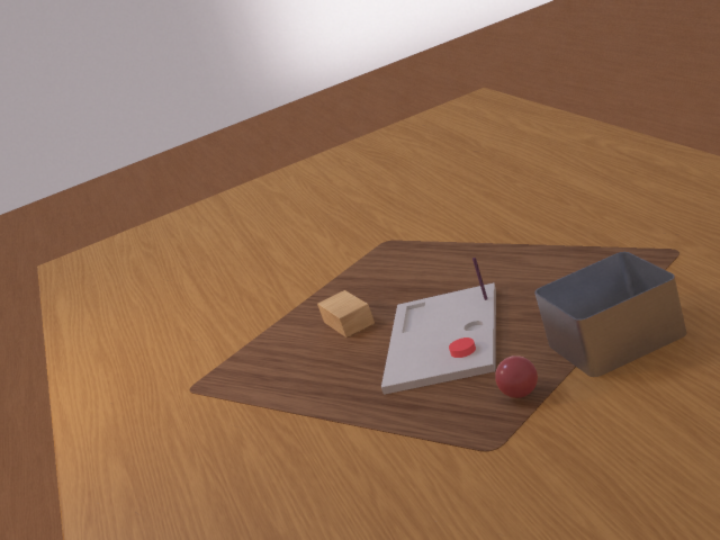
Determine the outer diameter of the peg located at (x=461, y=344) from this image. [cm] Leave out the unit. 3
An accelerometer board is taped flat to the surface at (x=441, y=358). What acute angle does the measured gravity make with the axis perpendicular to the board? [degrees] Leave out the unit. 0
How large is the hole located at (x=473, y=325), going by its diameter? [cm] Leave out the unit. 2
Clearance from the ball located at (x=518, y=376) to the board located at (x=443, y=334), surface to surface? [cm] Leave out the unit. 4
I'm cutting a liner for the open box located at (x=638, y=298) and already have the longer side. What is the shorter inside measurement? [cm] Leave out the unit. 9
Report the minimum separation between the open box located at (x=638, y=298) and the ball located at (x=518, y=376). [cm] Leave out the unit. 4
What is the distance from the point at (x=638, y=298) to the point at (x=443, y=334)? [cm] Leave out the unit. 24
